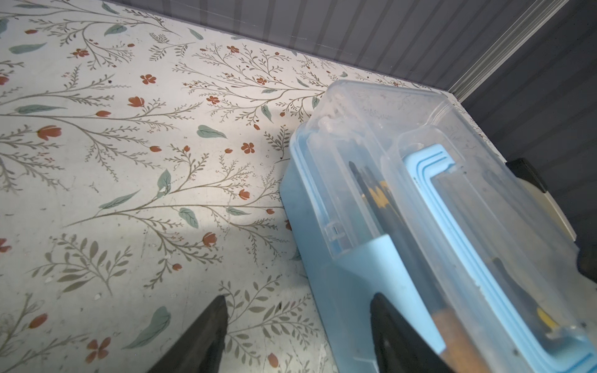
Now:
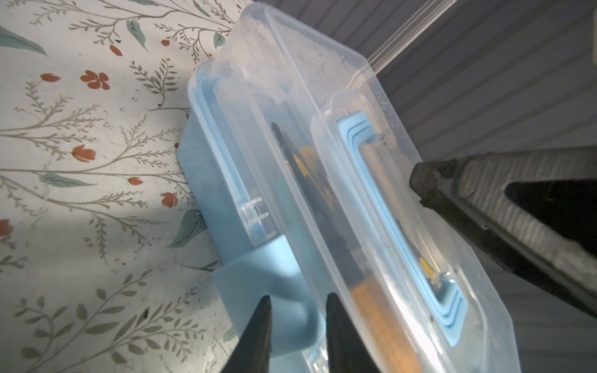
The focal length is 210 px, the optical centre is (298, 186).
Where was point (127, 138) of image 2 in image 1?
[265, 183]
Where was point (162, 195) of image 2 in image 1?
[285, 221]
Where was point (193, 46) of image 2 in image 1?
[299, 112]
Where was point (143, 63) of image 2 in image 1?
[270, 131]
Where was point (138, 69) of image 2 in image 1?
[268, 136]
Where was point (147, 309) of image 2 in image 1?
[281, 302]
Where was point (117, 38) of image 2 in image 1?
[256, 118]
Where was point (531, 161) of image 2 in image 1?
moved
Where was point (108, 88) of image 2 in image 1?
[254, 151]
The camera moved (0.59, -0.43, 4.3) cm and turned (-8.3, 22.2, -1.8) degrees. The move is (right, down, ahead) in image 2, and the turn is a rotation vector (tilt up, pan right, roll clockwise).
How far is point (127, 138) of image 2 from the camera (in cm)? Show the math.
Match in image 1: (265, 183)
Lens distortion: small
Without the rotation = (265, 183) rotated by (8.3, -22.2, 1.8) degrees = (170, 146)
Parallax in x = 170 - 127 = 43 px
Pixels from centre = 170 - 298 = -128 px
Depth = (focal length * move right - pixels from centre * move ahead) / parallax = (210 * 0.59 - (-128) * 4.3) / 43 = (123.9 - (-550.4)) / 43 = 674.3 / 43 = 15.7 cm
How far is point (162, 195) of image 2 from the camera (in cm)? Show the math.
Match in image 1: (285, 221)
Lens distortion: small
Without the rotation = (285, 221) rotated by (8.3, -22.2, 1.8) degrees = (197, 190)
Parallax in x = 197 - 162 = 35 px
Pixels from centre = 197 - 298 = -101 px
Depth = (focal length * move right - pixels from centre * move ahead) / parallax = (210 * 0.59 - (-101) * 4.3) / 35 = (123.9 - (-434.3)) / 35 = 558.2 / 35 = 15.9 cm
